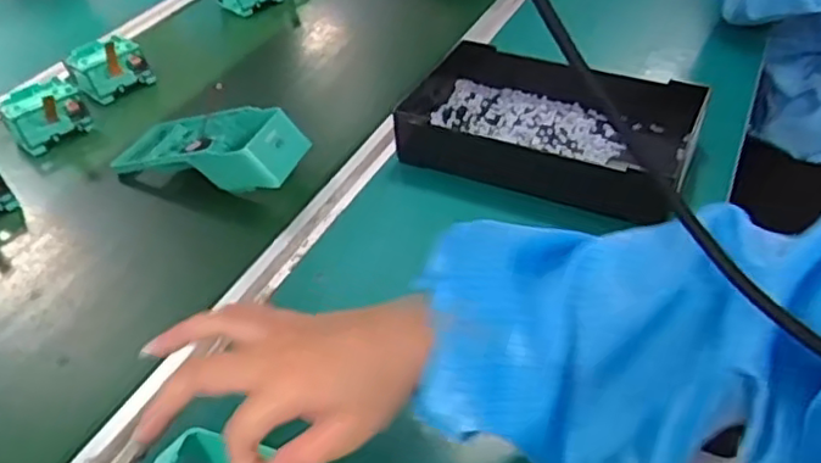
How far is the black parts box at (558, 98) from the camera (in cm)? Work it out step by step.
Edges: (409, 93), (688, 165)
Real size: about 27.2 cm
Apparent size = sqrt((688 - 409)^2 + (165 - 93)^2) = 288 px
Focal length: about 730 px
Depth = focal length * real size / apparent size = 730 * 27.2 / 288 = 68.9 cm
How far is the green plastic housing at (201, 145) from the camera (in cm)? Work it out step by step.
Edges: (110, 167), (310, 140)
Real size: about 19.5 cm
Apparent size = sqrt((310 - 110)^2 + (167 - 140)^2) = 202 px
Depth = focal length * real size / apparent size = 730 * 19.5 / 202 = 70.5 cm
